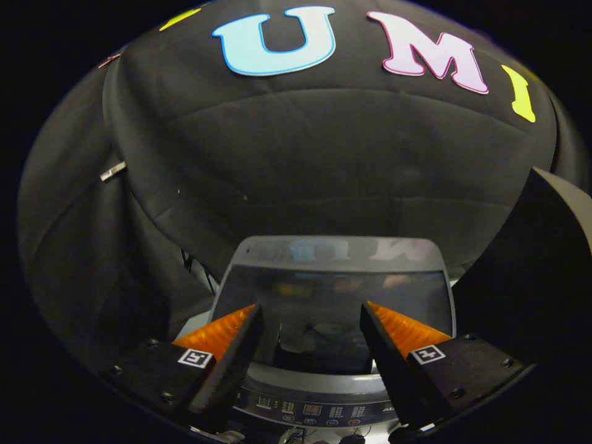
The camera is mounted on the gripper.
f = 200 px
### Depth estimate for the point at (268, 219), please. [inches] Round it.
27 in

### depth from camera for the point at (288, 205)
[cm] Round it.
64 cm

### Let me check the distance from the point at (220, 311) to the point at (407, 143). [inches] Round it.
24 in

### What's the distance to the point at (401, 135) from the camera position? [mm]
443 mm

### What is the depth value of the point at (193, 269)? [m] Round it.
1.04 m

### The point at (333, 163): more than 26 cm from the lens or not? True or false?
True

